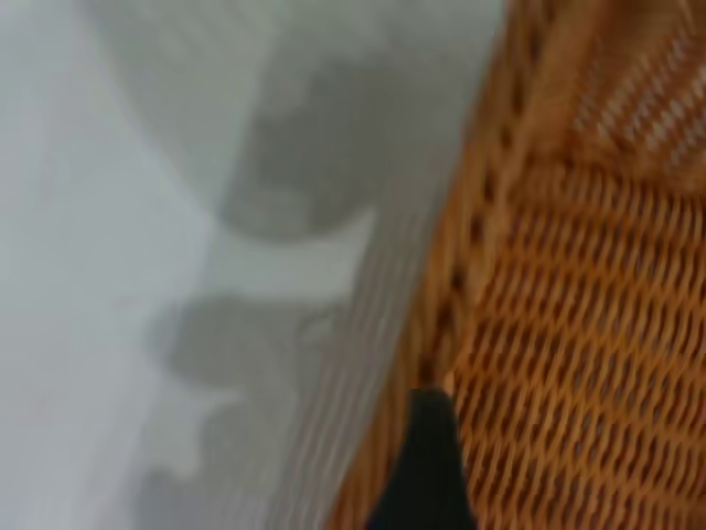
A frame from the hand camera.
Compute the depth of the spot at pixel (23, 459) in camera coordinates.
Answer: About 0.25 m
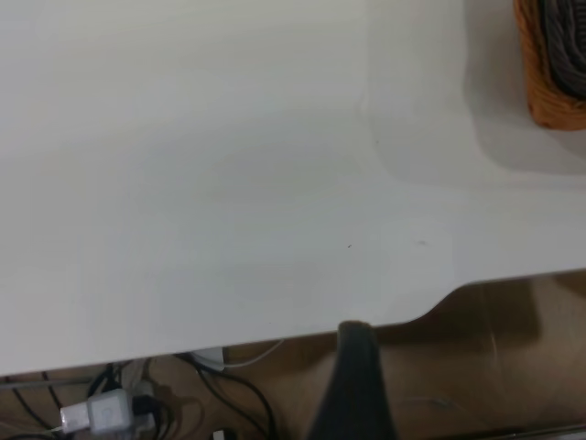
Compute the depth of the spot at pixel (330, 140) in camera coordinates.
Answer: About 0.48 m
